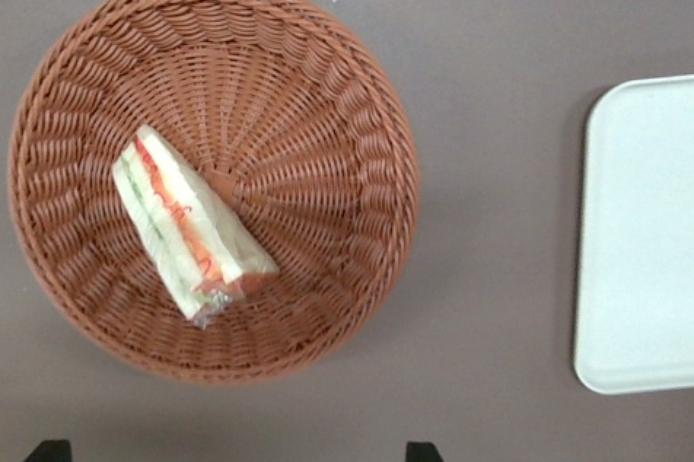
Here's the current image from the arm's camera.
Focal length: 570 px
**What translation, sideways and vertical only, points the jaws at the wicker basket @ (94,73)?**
123 mm to the left, 149 mm up

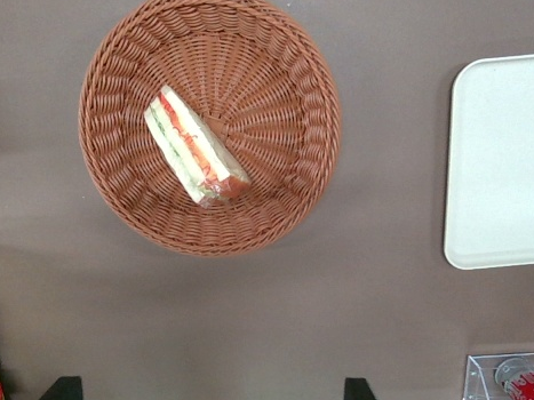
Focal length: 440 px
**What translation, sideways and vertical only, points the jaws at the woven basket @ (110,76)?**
140 mm to the left, 180 mm up

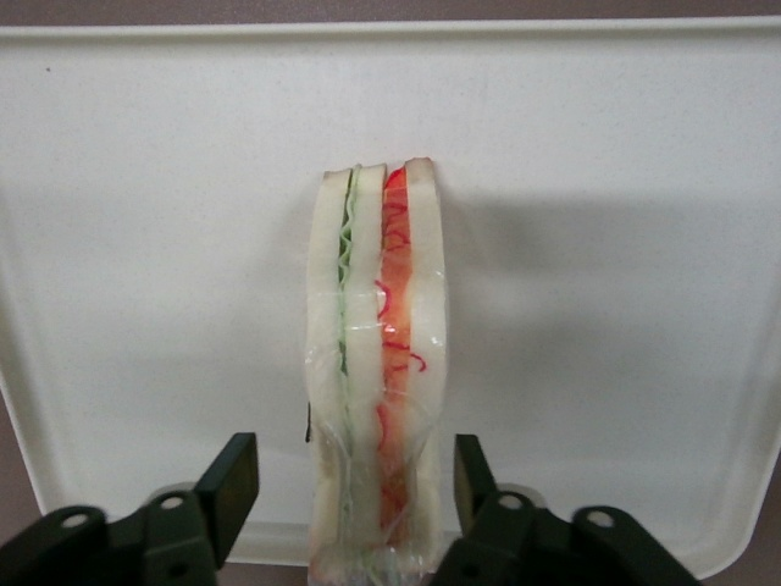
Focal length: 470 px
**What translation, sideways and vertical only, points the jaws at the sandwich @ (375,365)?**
6 mm to the right, 33 mm up

